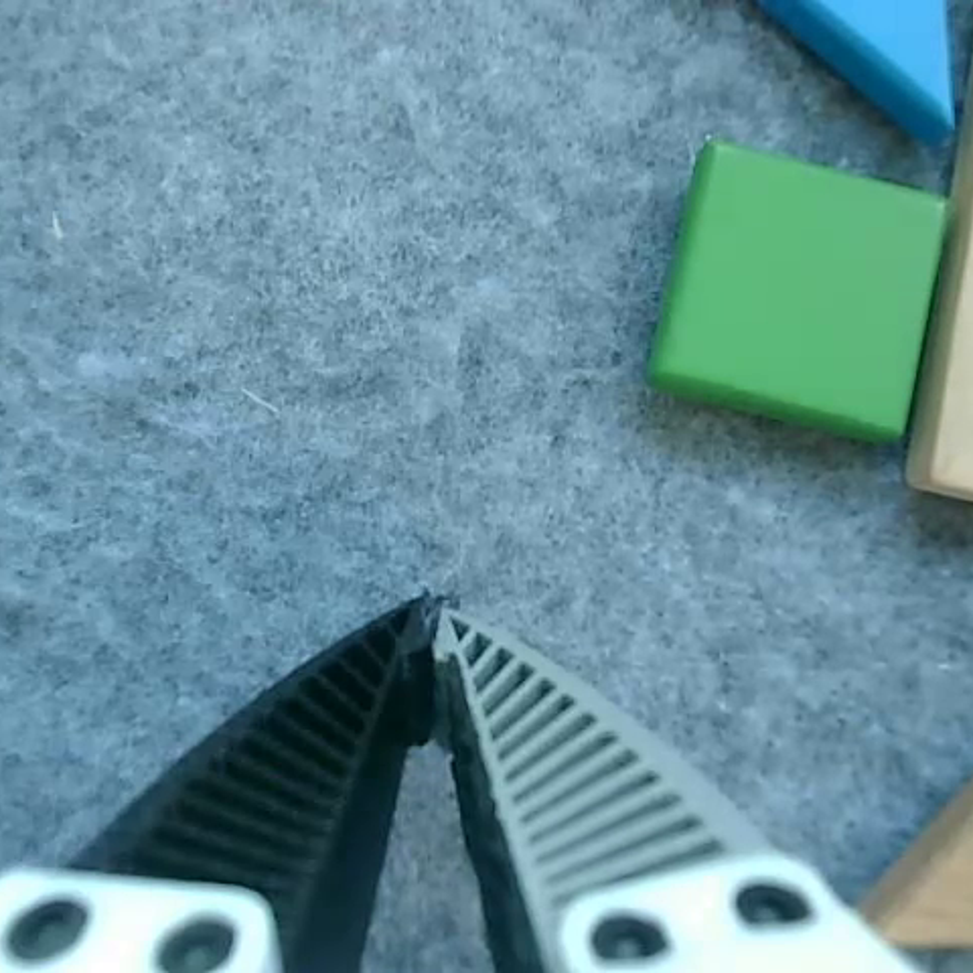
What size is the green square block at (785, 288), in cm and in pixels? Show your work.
Real size ≈ 3.6 cm
Edges: (671, 262), (926, 322)
Size in pixels = sqrt((926 - 671)^2 + (322 - 262)^2) = 262 px
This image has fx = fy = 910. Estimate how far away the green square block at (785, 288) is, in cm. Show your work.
Depth = focal length * real size / size in pixels = 910 * 3.6 / 262 = 12.5 cm
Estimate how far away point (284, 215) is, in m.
0.137
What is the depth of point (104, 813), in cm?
13.1
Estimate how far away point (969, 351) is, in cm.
12.5
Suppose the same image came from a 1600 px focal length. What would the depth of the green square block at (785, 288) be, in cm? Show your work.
Depth = focal length * real size / size in pixels = 1600 * 3.6 / 262 = 22.0 cm
